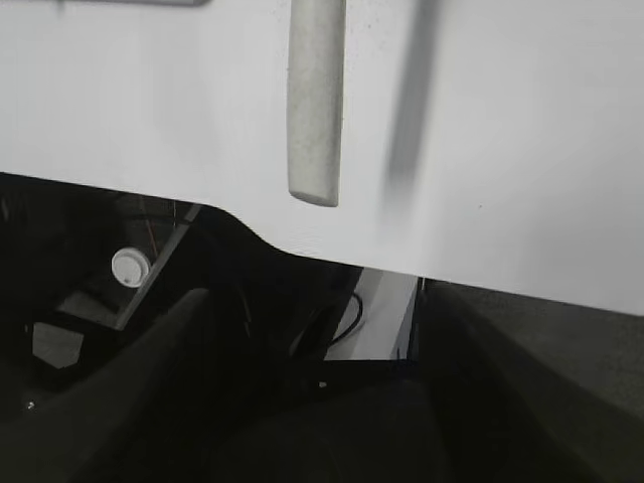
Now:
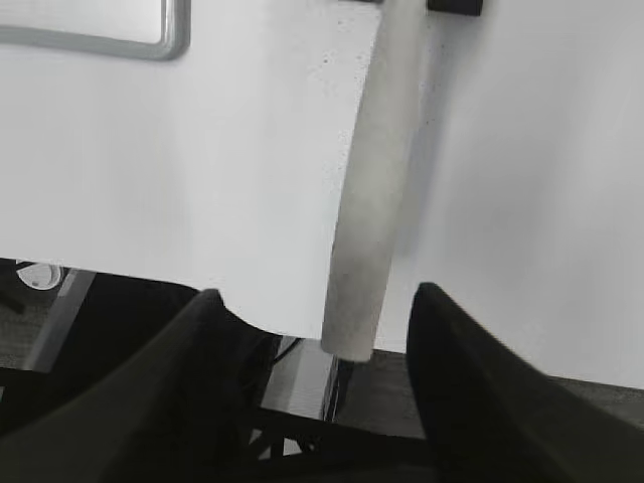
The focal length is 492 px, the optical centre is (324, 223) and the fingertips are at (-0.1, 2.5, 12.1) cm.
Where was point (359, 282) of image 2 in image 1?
[305, 107]
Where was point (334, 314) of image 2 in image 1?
[291, 145]
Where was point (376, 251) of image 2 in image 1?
[315, 78]
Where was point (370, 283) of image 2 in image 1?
[315, 108]
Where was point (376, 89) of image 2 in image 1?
out of view
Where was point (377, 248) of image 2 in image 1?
[315, 74]
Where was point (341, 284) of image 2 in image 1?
[291, 114]
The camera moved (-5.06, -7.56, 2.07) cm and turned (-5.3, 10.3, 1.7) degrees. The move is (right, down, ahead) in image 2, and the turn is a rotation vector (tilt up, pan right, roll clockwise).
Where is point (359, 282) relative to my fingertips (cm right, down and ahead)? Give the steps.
Match in image 1: (305, 107)
Lens distortion: small
With the camera's turn undone = (305, 107) rotated by (5.3, -10.3, -1.7) degrees = (209, 56)
Shift in y = 56 − 282 = -226 px
Pixels from centre = 56 − 223 = -167 px
Depth = (focal length × move down − pixels from centre × move ahead) / shift = (492 × (-7.56) − (-167) × 2.07) / (-226) = (-3719.52 − (-345.69)) / (-226) = -3373.83 / (-226) = 14.9 cm
Right of the camera = (x − centre x) × depth / focal length = (359 − 324) × 14.9 / 492 = 1.1 cm
Down from the camera = (y − centre y) × depth / focal length = (282 − 223) × 14.9 / 492 = 1.8 cm
Offset = (right, down, depth) − fingertips = (1.1, 1.8, 14.9) − (-0.1, 2.5, 12.1) = (1.2, -0.7, 2.8) cm
Between the fingers? no
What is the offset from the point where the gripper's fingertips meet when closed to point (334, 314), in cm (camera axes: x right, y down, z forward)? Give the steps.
Match in image 1: (291, 145)
Lens distortion: small
With the camera's turn undone = (291, 145) rotated by (5.3, -10.3, -1.7) degrees = (195, 97)
Shift in y = 97 − 314 = -217 px
Pixels from centre = 97 − 223 = -126 px
Depth = (focal length × move down − pixels from centre × move ahead) / shift = (492 × (-7.56) − (-126) × 2.07) / (-217) = (-3719.52 − (-260.82)) / (-217) = -3458.7 / (-217) = 15.9 cm
Right of the camera = (x − centre x) × depth / focal length = (334 − 324) × 15.9 / 492 = 0.3 cm
Down from the camera = (y − centre y) × depth / focal length = (314 − 223) × 15.9 / 492 = 2.9 cm
Offset = (right, down, depth) − fingertips = (0.3, 2.9, 15.9) − (-0.1, 2.5, 12.1) = (0.4, 0.4, 3.8) cm
Between the fingers? no
